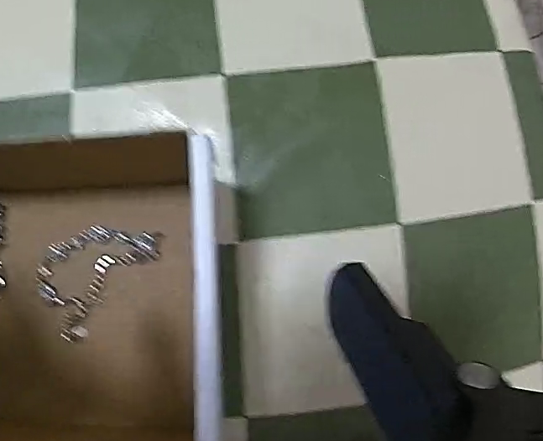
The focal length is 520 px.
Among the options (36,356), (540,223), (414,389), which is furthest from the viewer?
(540,223)

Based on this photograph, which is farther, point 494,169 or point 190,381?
point 494,169

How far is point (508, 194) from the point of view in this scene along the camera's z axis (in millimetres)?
244

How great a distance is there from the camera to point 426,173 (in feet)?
0.80

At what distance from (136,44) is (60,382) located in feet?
0.56

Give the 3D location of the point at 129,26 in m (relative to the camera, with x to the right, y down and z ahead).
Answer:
(-0.070, -0.099, 0.243)

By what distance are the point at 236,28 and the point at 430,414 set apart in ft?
0.70

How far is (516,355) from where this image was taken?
0.23m

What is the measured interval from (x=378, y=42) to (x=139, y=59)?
0.399 ft

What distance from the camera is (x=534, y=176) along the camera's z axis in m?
0.25

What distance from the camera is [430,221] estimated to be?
240 mm

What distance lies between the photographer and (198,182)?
0.16m

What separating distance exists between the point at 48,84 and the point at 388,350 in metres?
0.22

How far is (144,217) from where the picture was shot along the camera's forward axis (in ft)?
0.76

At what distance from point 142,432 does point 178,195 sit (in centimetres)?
11.0

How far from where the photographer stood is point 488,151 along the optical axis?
0.25 meters

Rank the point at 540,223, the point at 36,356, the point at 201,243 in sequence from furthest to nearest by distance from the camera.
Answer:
1. the point at 540,223
2. the point at 36,356
3. the point at 201,243

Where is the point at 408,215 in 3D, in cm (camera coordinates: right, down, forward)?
(6.5, -0.1, 23.9)

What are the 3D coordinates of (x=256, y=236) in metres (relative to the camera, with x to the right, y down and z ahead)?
(-0.007, 0.007, 0.234)

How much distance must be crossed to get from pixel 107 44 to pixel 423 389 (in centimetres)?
22.5

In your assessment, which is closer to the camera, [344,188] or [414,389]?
[414,389]

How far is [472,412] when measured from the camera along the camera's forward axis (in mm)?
79
